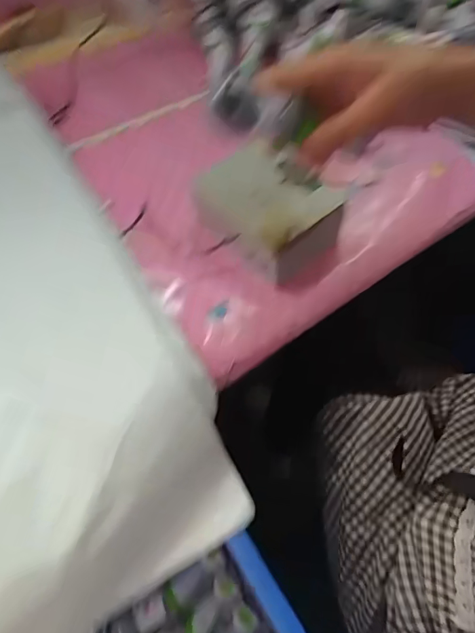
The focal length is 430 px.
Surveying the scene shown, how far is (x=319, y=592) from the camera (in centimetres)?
86.6

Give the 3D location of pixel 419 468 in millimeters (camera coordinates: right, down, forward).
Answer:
(194, 163, 460)

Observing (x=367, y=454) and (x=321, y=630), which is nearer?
(x=367, y=454)

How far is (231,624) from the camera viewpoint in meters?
0.452

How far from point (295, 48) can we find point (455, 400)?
0.497m

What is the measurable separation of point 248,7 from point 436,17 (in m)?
0.253

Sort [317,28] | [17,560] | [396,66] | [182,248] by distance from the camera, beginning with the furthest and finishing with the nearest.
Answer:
[317,28], [182,248], [17,560], [396,66]

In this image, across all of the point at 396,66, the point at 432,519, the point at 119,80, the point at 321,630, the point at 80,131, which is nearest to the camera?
the point at 396,66

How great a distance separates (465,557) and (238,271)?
0.316m

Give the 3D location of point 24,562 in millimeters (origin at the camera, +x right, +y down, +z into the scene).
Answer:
(-159, 183, 322)

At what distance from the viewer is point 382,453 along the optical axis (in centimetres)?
45.9

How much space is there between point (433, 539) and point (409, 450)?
110 millimetres

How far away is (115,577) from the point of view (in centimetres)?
33.3

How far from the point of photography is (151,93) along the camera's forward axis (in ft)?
2.303

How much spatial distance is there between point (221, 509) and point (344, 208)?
291 millimetres

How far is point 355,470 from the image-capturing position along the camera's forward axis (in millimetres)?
454

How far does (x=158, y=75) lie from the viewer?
0.670m

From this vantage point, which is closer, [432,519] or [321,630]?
[432,519]

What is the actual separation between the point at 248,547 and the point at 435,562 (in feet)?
0.531

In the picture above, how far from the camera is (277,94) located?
300 mm

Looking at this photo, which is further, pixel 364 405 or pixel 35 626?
pixel 364 405

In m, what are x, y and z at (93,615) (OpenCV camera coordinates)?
(-0.109, 0.227, 0.328)

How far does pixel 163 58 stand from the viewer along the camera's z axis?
25.28 inches
